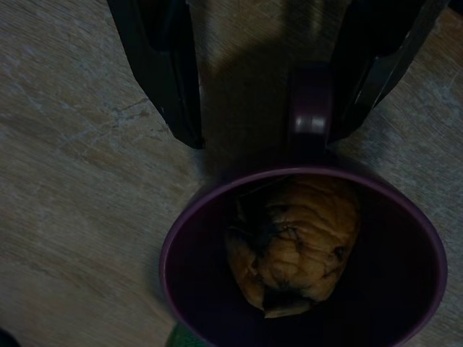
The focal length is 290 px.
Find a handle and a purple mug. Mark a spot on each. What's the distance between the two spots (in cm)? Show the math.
Handle: at (311, 90), depth ≈ 8.2 cm
Purple mug: at (206, 305), depth ≈ 13.6 cm
Gap in the image plane ≈ 9.3 cm
Depth gap = 13.6 − 8.2 = 5.4 cm
Total distance = √(gap in the image plane² + depth gap²) = √(9.3² + 5.4²) = 10.8 cm
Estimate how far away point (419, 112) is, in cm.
14.2
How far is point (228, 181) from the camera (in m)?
0.083
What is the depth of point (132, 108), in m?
0.163
